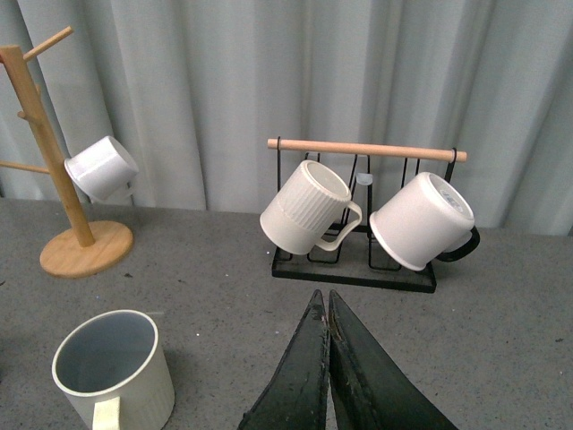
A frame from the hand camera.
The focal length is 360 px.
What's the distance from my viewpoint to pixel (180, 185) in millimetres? The camera is 622mm from pixel (180, 185).
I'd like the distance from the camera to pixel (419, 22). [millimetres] Roughly 486mm from the viewpoint.
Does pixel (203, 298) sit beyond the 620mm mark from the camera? No
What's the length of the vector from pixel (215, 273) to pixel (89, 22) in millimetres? Close to 408mm.
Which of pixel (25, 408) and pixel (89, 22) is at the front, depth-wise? Pixel (25, 408) is in front.
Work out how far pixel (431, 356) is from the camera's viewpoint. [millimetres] Depth: 393mm.
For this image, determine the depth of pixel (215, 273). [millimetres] Its depth is about 506mm.
